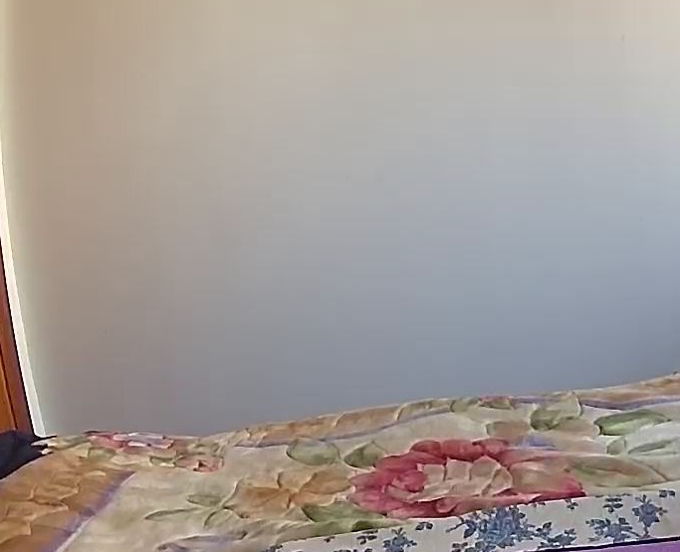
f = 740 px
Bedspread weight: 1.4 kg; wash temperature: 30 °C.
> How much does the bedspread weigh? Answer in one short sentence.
The bedspread weighs 1.4 kg.
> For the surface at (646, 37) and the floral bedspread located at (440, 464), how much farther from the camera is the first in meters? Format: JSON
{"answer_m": 0.84}
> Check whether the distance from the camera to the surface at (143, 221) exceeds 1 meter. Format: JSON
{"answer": true}
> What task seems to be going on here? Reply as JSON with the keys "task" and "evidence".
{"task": "unclear", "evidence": "no gripper, hand or action can be seen"}
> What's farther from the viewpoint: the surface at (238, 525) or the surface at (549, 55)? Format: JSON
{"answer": "surface at (549, 55)"}
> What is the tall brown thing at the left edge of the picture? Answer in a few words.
An orange-brown upright, perhaps wooden
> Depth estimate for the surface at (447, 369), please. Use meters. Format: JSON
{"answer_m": 1.85}
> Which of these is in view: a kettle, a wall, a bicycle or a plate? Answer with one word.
Wall
